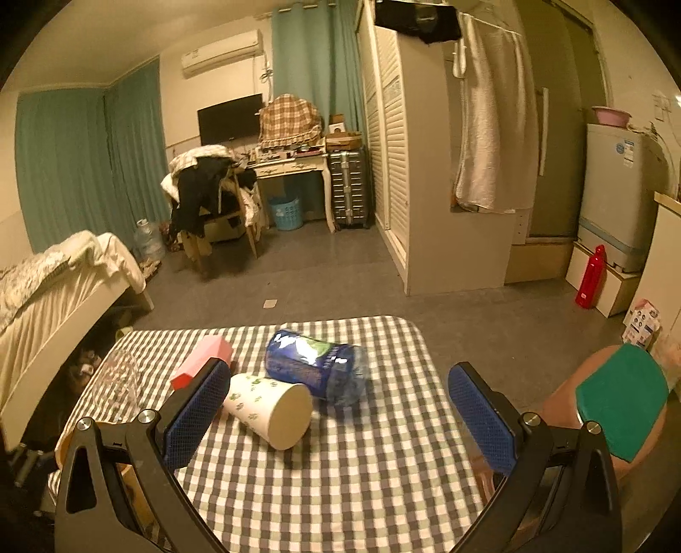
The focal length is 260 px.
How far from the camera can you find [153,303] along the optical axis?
1.51 m

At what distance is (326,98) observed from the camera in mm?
2030

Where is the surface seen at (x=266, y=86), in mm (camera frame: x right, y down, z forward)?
(-727, -1962, 1970)

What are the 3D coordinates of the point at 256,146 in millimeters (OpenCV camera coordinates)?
(-828, -1378, 2240)

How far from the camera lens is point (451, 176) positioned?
3.348ft

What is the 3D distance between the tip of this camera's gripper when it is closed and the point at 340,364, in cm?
13.2

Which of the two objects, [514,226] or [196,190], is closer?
[514,226]

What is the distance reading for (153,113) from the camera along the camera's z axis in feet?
6.51

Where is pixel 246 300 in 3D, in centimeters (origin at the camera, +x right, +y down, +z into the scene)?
(-54.2, 8.8, 145.2)

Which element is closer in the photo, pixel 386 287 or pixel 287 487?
pixel 287 487

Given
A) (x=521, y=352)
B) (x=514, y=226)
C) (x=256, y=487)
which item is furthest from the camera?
(x=514, y=226)

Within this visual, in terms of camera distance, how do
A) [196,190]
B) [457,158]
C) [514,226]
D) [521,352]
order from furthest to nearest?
1. [196,190]
2. [514,226]
3. [457,158]
4. [521,352]

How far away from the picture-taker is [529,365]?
83.6cm

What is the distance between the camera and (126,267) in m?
1.17

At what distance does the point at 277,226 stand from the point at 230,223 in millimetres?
475

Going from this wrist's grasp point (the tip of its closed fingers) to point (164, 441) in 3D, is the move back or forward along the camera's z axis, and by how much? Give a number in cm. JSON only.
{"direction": "back", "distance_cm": 7.5}

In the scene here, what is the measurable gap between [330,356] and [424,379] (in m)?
0.13

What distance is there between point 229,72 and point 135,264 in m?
2.12

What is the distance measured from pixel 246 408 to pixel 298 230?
91.77 inches

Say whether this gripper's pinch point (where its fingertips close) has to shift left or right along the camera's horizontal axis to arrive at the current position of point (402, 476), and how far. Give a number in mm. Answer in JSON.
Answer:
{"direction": "right", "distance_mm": 57}

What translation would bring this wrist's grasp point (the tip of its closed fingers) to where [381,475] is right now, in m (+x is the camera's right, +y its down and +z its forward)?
(0.038, 0.144, 0.069)

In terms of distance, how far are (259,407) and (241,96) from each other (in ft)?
9.24

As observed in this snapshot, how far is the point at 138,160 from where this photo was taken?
2254 mm

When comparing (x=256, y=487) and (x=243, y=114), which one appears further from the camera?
(x=243, y=114)

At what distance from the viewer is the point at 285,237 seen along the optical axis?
2294mm

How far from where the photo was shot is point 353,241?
81.81 inches

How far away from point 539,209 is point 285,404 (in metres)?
1.57
